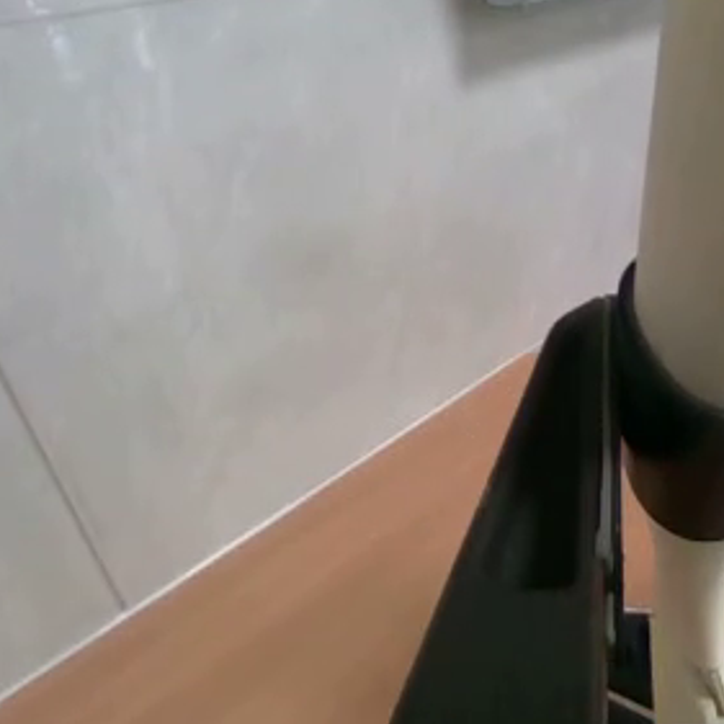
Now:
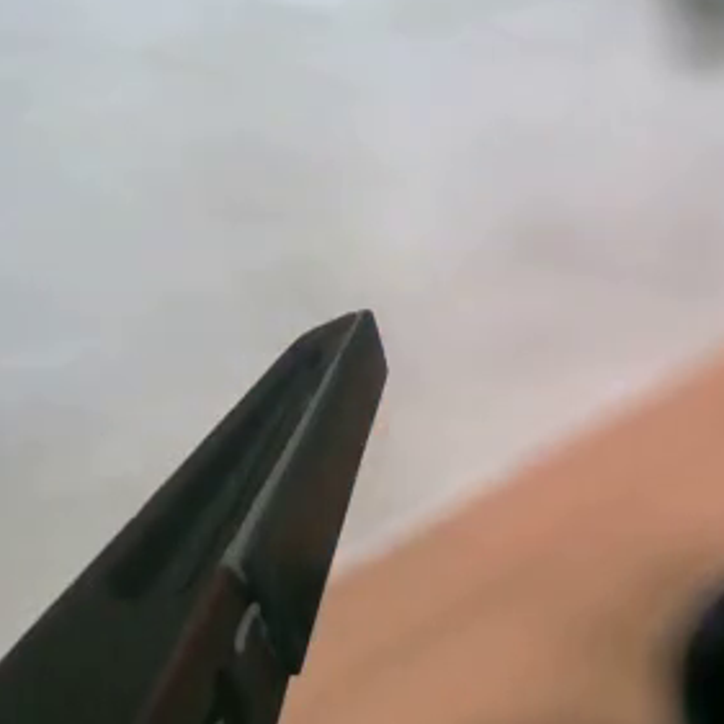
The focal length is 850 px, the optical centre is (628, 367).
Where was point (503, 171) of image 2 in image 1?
[254, 191]
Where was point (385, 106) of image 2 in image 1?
[97, 121]
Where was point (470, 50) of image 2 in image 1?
[202, 56]
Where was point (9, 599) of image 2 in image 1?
out of view
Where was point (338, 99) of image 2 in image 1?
[33, 112]
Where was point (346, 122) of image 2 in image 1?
[46, 139]
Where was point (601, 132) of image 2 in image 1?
[367, 147]
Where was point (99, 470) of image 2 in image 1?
out of view
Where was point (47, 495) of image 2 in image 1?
out of view
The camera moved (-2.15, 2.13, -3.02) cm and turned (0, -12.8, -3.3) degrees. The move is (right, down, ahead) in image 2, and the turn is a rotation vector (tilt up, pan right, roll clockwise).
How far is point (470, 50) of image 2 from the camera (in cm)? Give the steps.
In image 1: (202, 56)
Lens distortion: small
Corrected for the turn = (202, 56) rotated by (0, 12.8, 3.3) degrees = (435, 63)
Disparity in x = 435 - 470 = -35 px
Pixels from centre = 435 - 628 = -193 px
Depth = (focal length * move right - pixels from centre * move ahead) / disparity = (850 * (-2.15) - (-193) * (-3.02)) / (-35) = (-1827.5 - 582.86) / (-35) = -2410.36 / (-35) = 68.9 cm
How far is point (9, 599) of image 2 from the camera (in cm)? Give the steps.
In image 1: out of view, so can't triangulate
Depth: about 56.6 cm
